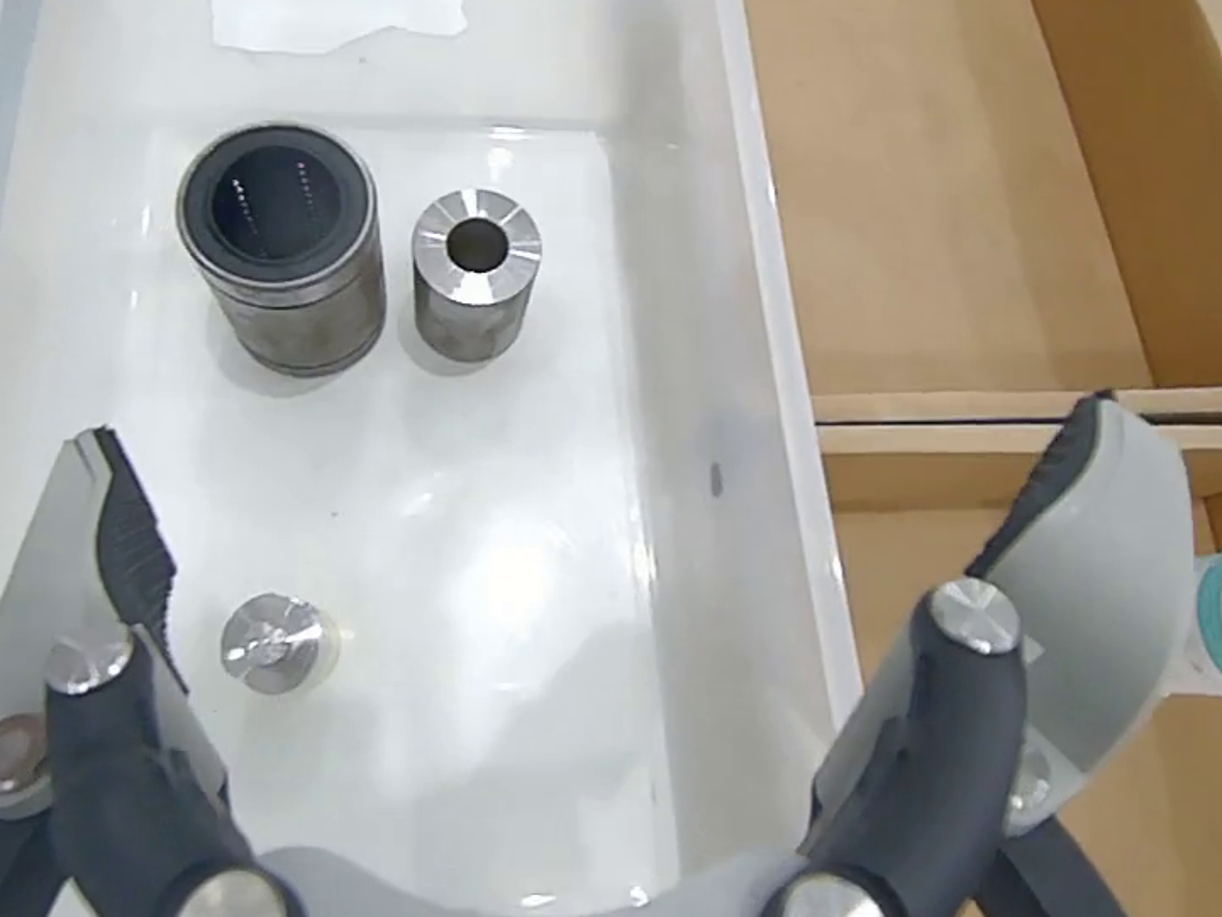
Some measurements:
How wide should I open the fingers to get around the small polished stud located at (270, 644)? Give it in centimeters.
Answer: I'd put it at 3.3 cm.
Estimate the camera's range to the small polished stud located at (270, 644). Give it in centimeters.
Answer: Estimated at 22.8 cm.
